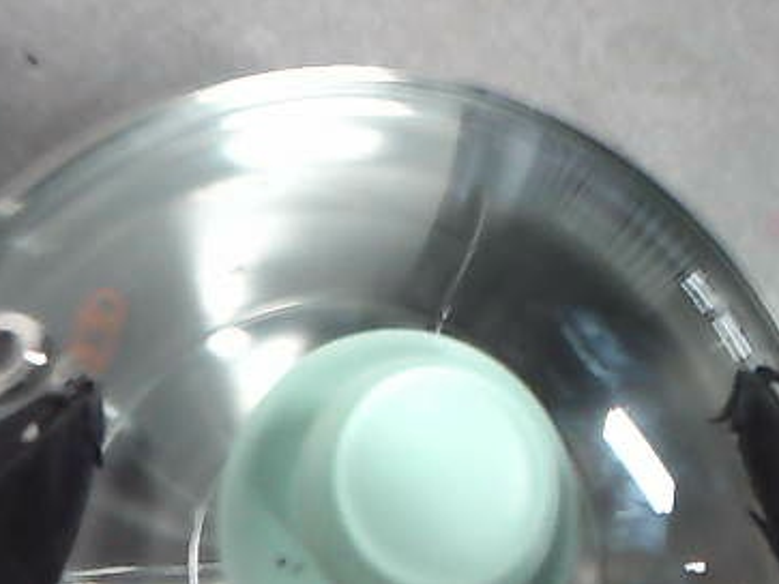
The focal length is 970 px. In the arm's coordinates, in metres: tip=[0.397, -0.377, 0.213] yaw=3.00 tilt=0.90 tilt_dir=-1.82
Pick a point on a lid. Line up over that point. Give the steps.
Lid: at (413, 344)
Spot straight below the gripper: (429, 402)
Error right in the picture ≈ -0.001 m
Error up in the picture ≈ 0.010 m
Picture right, in the arm's axes = (cos(yaw), sin(yaw)) = (cos(3.00), sin(3.00)) = (-0.990, 0.141)
Picture up, in the arm's axes = (-sin(yaw), cos(yaw)) = (-0.141, -0.990)
Move = error right × picture right + error up × picture up = -0.001 × (-0.990, 0.141) + 0.010 × (-0.141, -0.990) = (0.000, -0.010) m
New position = tip + move = (0.397, -0.377) + (0.000, -0.010) = (0.397, -0.387) m
Distance to move = √(0.000² + (-0.010)²) = 0.010 m
Already lined up (within 0.02 m)? 0.010 < 0.02, so yes
